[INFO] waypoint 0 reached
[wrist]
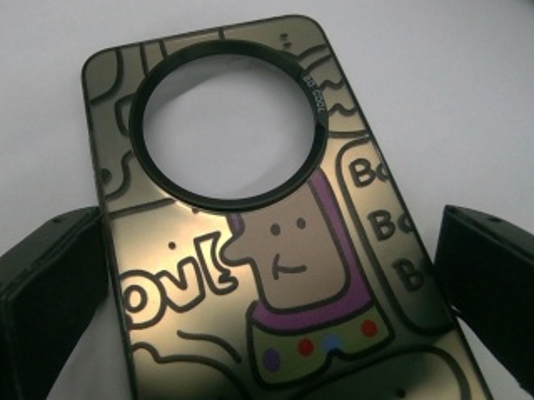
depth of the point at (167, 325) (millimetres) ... 83
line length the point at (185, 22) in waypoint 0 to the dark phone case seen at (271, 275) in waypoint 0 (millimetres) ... 96
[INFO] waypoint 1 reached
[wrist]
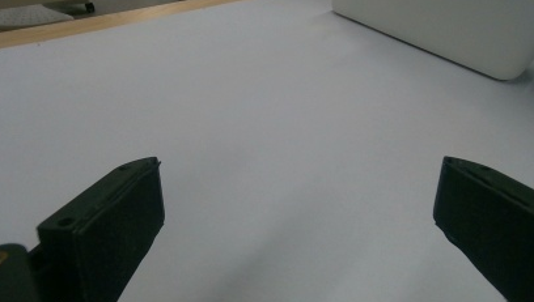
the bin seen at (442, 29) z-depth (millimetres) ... 336
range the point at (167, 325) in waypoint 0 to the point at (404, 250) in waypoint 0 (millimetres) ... 62
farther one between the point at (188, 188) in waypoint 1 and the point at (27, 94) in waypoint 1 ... point at (27, 94) in waypoint 1
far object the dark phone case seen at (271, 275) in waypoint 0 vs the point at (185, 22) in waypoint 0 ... point at (185, 22) in waypoint 0
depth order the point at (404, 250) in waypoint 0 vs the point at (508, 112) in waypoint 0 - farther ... point at (508, 112) in waypoint 0
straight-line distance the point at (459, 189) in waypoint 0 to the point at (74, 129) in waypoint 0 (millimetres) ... 122
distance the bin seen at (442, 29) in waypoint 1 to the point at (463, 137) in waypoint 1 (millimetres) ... 167
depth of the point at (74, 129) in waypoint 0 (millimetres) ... 109
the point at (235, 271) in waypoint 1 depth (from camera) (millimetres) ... 151
